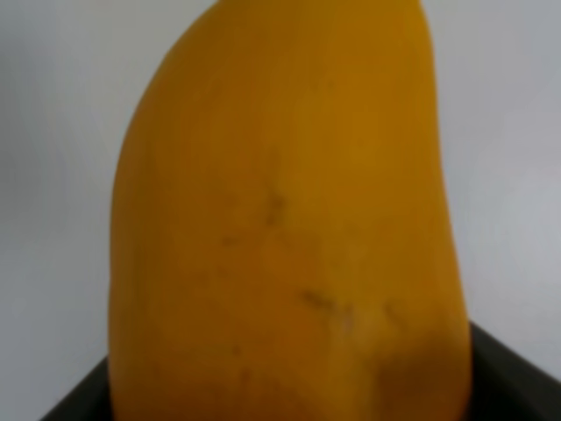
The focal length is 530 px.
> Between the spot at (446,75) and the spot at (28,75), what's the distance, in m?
The distance is about 0.224 m.
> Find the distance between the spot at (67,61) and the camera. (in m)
Roughly 0.283 m.
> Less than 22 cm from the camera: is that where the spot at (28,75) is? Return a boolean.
False
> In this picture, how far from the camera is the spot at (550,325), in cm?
Maybe 30.9 cm.
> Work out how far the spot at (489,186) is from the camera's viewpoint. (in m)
Estimated at 0.302 m.
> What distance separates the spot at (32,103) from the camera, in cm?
It's about 28.2 cm away.
